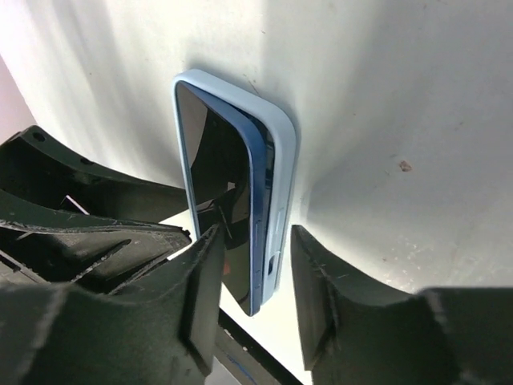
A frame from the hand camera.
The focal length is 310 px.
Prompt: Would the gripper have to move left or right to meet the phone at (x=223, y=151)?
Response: left

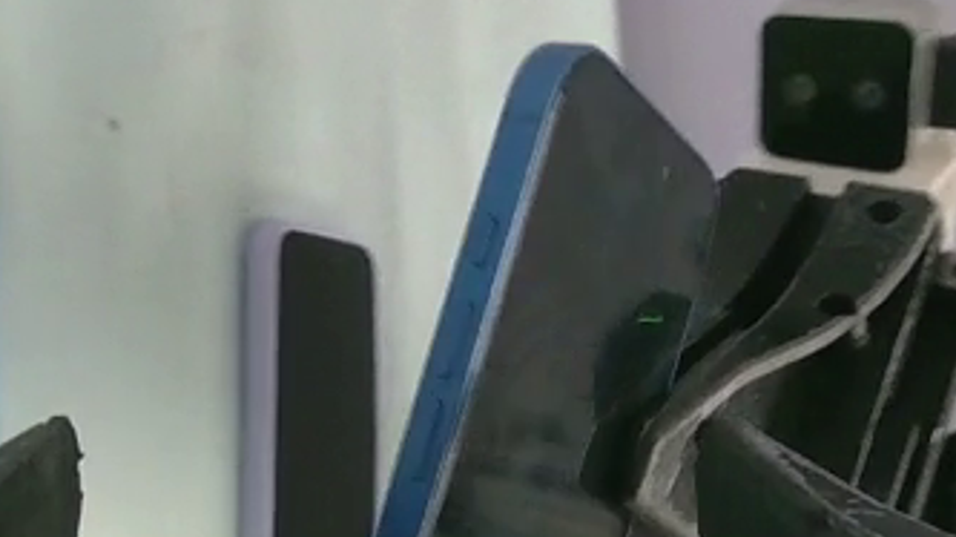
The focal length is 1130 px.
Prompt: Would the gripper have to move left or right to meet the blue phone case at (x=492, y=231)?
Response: right

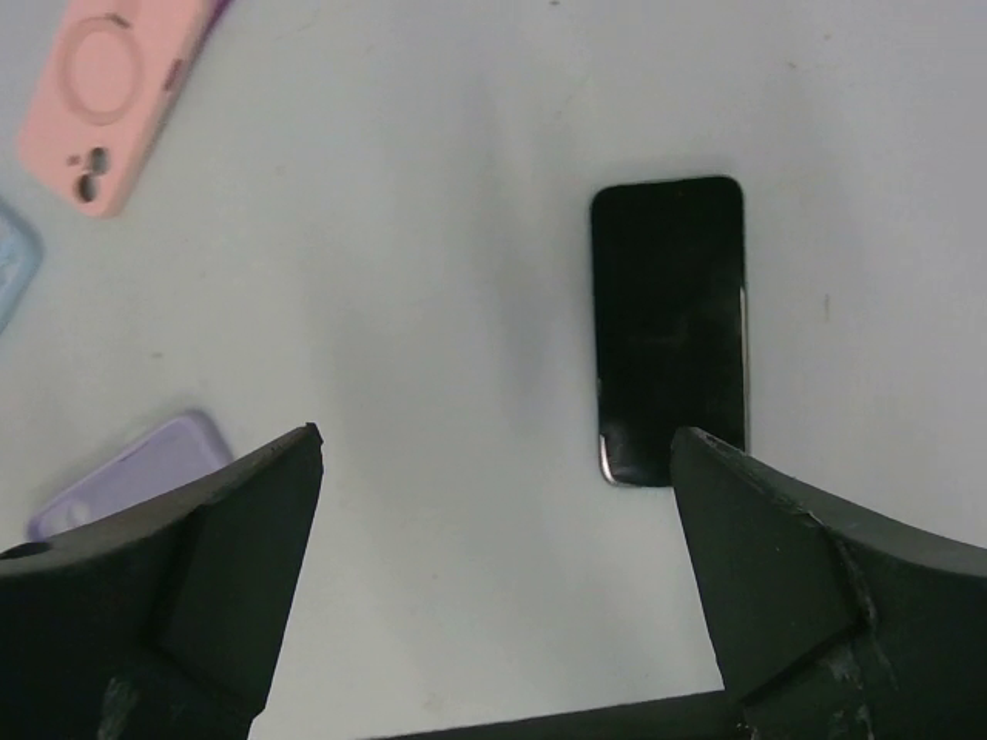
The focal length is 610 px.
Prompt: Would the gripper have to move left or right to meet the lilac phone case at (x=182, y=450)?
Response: left

